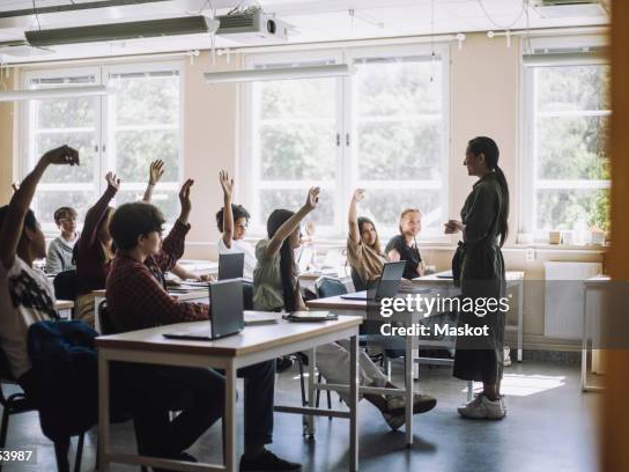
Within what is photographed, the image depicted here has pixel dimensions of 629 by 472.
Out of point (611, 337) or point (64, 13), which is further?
point (64, 13)

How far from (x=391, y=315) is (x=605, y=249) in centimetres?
381

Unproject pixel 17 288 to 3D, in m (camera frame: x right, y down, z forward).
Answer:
(-1.12, 0.20, 3.18)

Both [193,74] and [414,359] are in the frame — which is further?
[193,74]

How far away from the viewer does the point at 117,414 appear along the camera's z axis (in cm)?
315

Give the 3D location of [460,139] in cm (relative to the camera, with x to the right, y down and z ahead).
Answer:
(134, -88, 776)

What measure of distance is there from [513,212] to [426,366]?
1703mm

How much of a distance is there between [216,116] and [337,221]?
5.55 ft

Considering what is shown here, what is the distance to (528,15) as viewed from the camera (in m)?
7.10

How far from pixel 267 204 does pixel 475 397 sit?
3957 mm

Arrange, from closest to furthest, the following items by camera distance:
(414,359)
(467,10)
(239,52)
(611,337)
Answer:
(611,337)
(414,359)
(467,10)
(239,52)

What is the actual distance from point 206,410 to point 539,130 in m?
5.39

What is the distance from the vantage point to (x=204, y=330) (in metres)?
3.06

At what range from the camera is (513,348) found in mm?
7486

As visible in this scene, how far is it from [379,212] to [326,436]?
403cm

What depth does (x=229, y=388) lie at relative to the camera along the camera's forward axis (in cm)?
271

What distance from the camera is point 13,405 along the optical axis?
10.8ft

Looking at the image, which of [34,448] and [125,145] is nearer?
[34,448]

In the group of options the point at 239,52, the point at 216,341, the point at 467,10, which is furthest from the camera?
the point at 239,52

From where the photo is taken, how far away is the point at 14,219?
310 cm

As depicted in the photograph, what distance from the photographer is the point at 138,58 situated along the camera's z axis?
29.8ft

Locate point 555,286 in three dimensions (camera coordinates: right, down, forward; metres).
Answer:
(2.11, 0.44, 7.41)

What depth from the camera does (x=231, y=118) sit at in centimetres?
865
